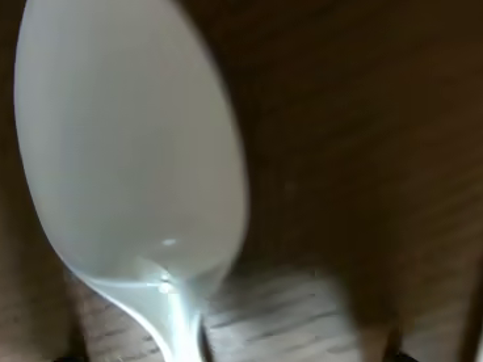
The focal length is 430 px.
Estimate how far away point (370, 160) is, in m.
0.08
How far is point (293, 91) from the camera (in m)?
0.07
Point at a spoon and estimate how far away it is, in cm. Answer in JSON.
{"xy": [130, 139], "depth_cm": 7.6}
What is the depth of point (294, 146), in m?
0.08
